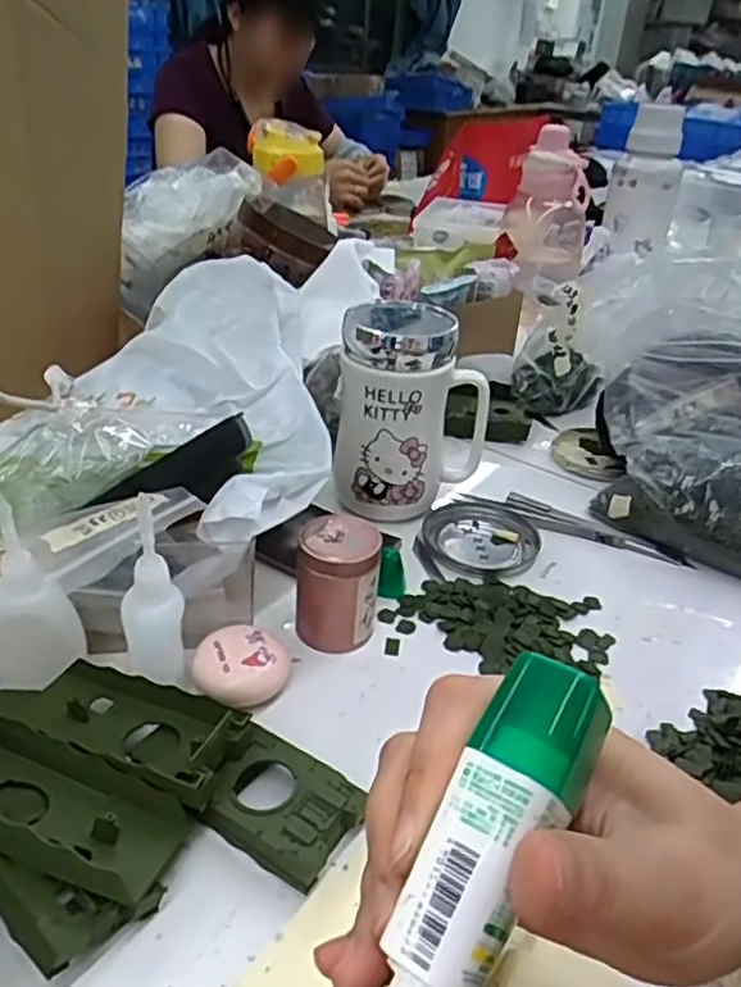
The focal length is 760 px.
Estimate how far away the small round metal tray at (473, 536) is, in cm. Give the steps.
Edges: (420, 533), (540, 549)
Real span ≈ 8.4 cm
Span in the image = √((540 − 420)² + (549 − 533)²) = 121 px
Depth = focal length × real span ÷ span in the image = 760 × 8.4 ÷ 121 = 52.8 cm
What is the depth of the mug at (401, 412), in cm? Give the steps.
Edges: (408, 301), (408, 521)
Real span ≈ 15.1 cm
Span in the image = 521 − 301 = 220 px
Depth = focal length × real span ÷ span in the image = 760 × 15.1 ÷ 220 = 52.2 cm
